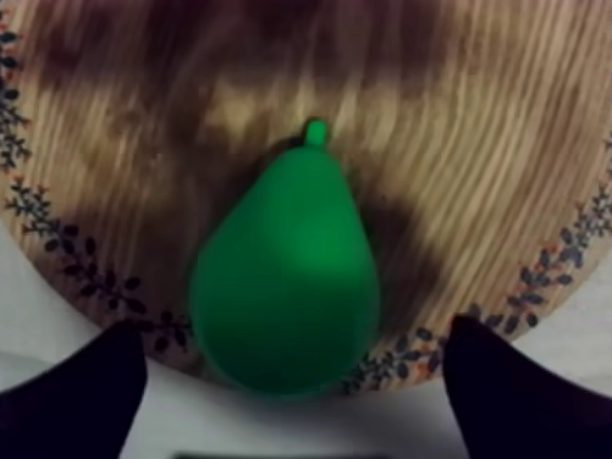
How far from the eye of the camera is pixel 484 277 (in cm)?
18.0

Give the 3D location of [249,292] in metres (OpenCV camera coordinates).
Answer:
(-0.016, 0.018, 0.136)

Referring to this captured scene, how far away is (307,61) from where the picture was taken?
0.164m

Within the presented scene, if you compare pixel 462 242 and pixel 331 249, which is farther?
pixel 462 242

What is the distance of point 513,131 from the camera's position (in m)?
0.169

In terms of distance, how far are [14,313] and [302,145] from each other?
15.5 centimetres

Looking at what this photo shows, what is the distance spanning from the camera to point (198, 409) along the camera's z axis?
0.204m

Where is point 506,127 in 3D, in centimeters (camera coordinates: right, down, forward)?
(7.7, -4.0, 16.9)

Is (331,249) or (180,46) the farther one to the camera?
(180,46)

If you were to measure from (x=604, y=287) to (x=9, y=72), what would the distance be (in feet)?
0.916

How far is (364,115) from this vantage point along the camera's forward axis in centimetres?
16.9

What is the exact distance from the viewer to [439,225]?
0.178 m

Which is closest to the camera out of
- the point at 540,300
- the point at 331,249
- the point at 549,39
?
the point at 331,249

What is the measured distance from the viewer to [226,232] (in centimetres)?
14.3

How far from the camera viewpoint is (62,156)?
16.9 cm

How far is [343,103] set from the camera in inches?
6.59

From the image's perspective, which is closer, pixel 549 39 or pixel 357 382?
pixel 549 39

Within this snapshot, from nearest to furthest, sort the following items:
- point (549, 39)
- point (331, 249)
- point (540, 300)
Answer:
point (331, 249), point (549, 39), point (540, 300)

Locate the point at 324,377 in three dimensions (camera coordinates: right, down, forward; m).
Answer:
(0.006, 0.047, 0.145)

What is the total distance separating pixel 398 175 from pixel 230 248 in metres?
0.071

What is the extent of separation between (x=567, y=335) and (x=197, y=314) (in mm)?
169

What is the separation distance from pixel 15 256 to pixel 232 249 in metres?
0.119

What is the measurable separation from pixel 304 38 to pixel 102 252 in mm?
113
